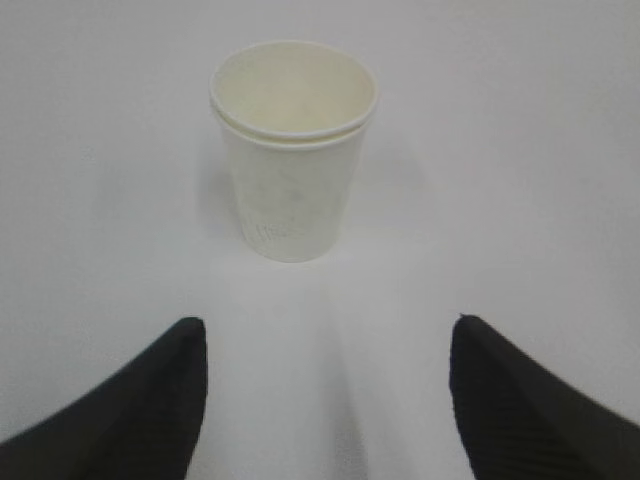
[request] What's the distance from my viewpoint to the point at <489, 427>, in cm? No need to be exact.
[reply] 10 centimetres
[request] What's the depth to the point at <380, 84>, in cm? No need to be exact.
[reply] 38 centimetres
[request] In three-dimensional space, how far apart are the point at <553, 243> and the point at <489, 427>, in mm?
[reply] 204 millimetres
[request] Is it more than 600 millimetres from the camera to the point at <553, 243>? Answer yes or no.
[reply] no
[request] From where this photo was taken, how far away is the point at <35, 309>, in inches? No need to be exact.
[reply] 9 inches
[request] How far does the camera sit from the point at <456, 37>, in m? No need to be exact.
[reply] 0.45 metres
